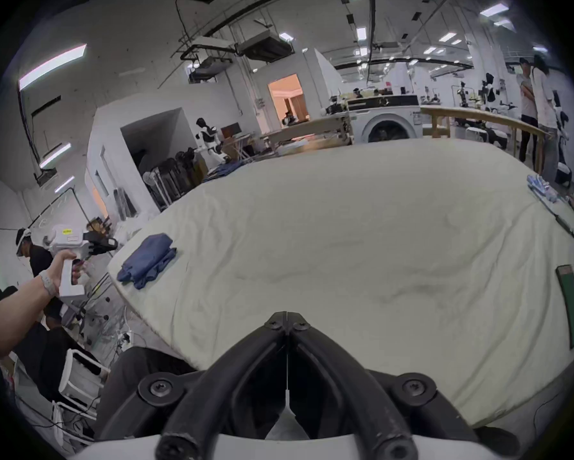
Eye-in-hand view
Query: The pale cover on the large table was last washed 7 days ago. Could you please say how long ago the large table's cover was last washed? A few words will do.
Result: 7 days ago
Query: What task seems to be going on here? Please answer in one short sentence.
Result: Someone seems to be using hand-held grippers to handle a folded dark blue cloth on a table.
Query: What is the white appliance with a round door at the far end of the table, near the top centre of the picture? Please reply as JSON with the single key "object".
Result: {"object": "washing machine"}
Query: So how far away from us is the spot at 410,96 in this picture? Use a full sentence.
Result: The distance from the camera to the spot at 410,96 is 908 mm.
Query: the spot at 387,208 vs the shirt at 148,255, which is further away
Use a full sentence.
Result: Measured from the camera, the farther of the spot at 387,208 and the shirt at 148,255 is the shirt at 148,255.
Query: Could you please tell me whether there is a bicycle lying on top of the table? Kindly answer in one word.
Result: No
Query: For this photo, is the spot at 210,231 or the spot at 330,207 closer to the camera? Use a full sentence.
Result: Between the spot at 330,207 and the spot at 210,231, the nearer to the camera turns out to be the spot at 330,207.
